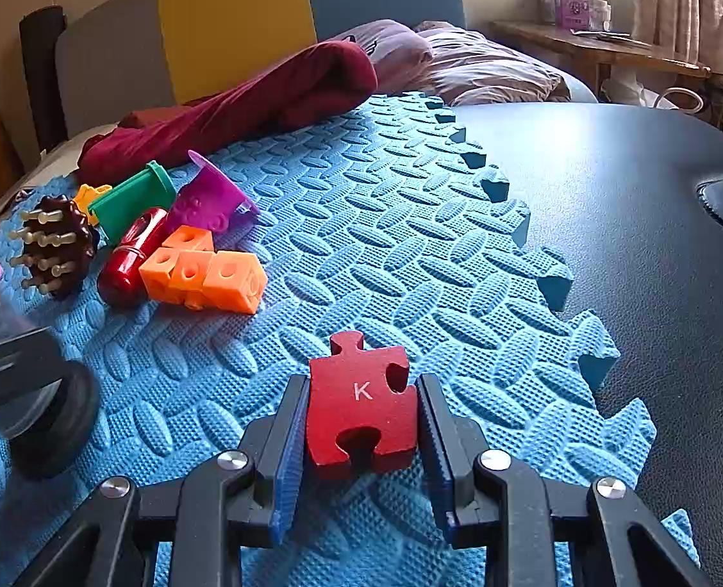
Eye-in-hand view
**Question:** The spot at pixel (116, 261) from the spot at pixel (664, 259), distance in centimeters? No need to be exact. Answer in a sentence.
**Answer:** It's about 31 cm.

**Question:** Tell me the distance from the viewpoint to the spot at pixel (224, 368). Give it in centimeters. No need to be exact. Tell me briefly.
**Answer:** Estimated at 15 cm.

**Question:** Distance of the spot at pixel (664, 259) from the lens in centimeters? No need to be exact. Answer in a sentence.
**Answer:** It's about 19 cm away.

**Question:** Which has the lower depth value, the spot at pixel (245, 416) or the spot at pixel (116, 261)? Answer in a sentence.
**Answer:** The spot at pixel (245, 416) is closest.

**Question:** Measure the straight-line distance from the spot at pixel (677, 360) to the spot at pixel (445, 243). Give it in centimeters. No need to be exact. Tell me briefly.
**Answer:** Just about 13 cm.

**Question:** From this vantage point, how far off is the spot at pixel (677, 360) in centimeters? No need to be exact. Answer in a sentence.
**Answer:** It's 14 cm away.

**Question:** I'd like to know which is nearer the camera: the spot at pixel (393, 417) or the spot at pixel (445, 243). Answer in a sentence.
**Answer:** That's the spot at pixel (393, 417).

